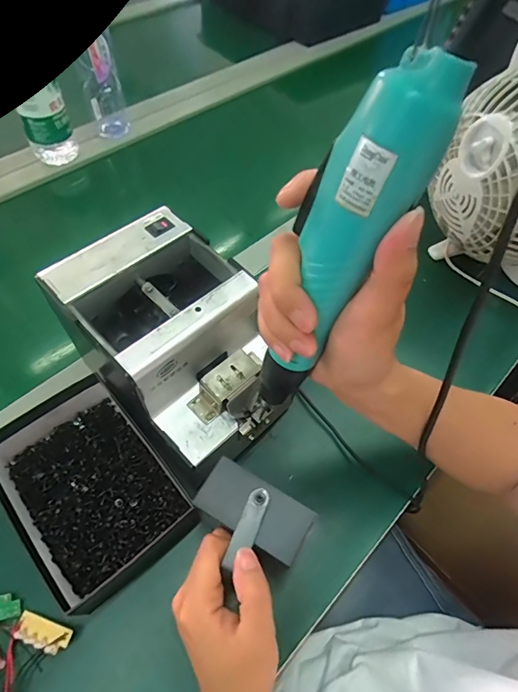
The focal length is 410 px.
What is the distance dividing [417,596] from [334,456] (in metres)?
0.25

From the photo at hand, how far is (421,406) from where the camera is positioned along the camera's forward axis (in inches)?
10.87

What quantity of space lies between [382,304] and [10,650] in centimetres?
36.1

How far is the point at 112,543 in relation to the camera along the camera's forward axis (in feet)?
1.09

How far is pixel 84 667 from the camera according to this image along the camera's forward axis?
30.3 centimetres

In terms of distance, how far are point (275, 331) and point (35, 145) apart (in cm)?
57.4

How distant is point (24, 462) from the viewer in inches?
14.60

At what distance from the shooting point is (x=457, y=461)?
1.131 ft

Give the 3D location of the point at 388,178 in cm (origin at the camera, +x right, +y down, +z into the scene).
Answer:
(5.2, -6.7, 16.4)

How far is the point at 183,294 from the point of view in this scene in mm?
396

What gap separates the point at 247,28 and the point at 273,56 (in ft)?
0.58

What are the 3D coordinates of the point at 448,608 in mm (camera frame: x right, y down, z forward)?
(230, 320, 483)

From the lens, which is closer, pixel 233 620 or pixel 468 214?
pixel 233 620

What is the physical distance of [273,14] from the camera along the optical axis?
88.6cm

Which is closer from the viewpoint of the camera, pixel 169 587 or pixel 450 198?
pixel 169 587

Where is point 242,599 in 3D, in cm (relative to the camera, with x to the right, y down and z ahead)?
(-1.0, 15.6, 24.7)

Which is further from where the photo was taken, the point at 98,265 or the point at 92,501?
the point at 92,501

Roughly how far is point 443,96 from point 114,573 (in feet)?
1.22

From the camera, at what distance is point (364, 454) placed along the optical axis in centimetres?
40.8

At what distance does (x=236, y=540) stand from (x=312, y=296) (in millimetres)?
170

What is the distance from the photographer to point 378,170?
162 mm

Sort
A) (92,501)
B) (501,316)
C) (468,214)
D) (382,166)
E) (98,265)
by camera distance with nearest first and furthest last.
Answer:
(382,166) → (98,265) → (92,501) → (468,214) → (501,316)

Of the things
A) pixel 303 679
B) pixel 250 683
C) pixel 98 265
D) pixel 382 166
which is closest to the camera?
pixel 382 166
